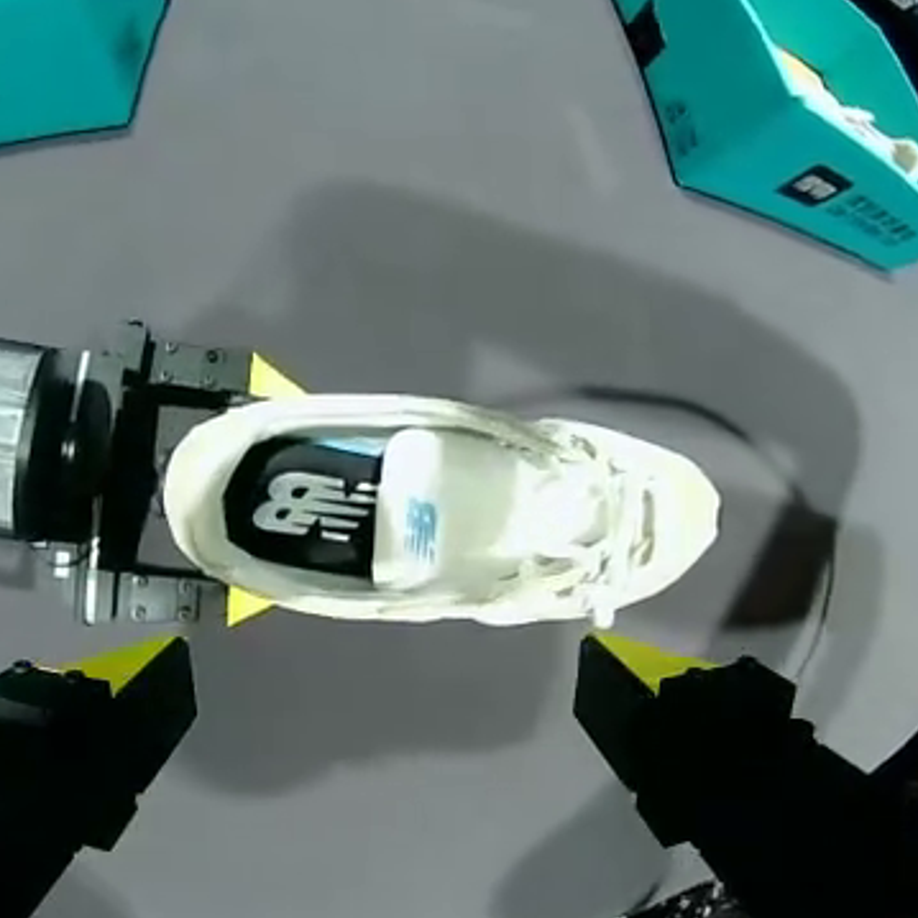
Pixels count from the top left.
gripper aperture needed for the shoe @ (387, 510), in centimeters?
The shoe @ (387, 510) is roughly 8.4 centimeters across.

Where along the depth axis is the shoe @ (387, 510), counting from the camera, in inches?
Along the camera's viewing axis, the shoe @ (387, 510) is 8.3 inches out.

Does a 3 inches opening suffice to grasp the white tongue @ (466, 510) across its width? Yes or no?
yes

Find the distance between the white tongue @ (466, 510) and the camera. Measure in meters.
From the viewpoint of this photo, the white tongue @ (466, 510) is 0.216 meters away.

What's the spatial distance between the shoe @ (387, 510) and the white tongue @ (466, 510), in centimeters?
In the real scene, the shoe @ (387, 510) and the white tongue @ (466, 510) are separated by 3.2 centimeters, point to point.

